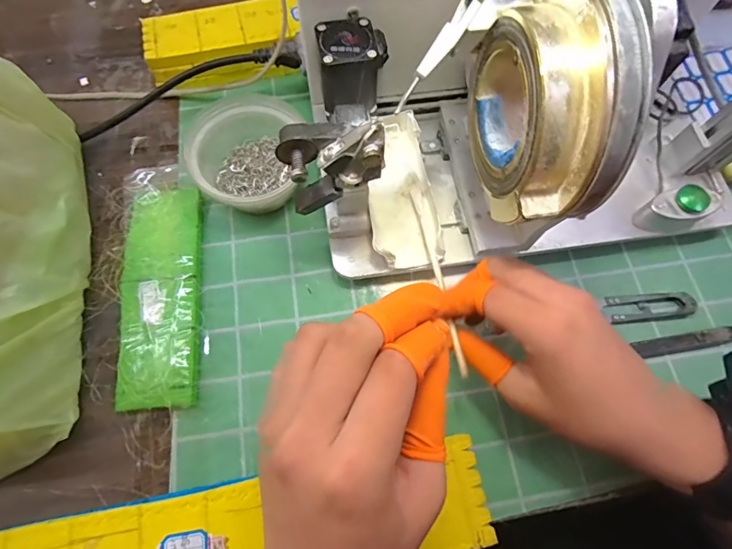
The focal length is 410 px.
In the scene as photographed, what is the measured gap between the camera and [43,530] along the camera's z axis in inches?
10.13

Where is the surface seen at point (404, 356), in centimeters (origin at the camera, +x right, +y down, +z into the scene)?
(1.6, 3.4, 17.0)

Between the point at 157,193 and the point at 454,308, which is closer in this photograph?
the point at 454,308

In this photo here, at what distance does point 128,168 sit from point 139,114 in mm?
64

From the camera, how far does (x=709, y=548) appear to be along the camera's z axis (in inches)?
11.07

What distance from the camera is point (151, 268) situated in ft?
1.084

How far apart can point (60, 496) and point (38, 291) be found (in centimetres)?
14.2

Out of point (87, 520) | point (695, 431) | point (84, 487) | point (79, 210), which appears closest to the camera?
point (695, 431)

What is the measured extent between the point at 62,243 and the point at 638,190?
46.9 centimetres

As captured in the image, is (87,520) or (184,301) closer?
(87,520)

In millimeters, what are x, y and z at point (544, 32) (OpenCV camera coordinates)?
(79, -107, 181)

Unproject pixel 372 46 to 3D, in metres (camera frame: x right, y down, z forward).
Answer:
(0.005, -0.161, 0.290)

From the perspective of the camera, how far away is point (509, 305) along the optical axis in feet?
0.794

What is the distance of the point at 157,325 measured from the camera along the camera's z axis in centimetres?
31.4

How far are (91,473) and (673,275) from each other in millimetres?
482

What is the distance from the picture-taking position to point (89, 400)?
305 millimetres

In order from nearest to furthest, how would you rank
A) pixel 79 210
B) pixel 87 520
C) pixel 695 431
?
pixel 695 431 → pixel 87 520 → pixel 79 210

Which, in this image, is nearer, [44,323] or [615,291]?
[44,323]

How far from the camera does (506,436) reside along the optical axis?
30.5 centimetres

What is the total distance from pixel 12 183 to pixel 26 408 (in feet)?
0.491

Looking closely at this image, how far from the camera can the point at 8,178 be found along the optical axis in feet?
0.903

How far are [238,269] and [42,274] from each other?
5.23 inches

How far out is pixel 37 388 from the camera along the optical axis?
27.2cm
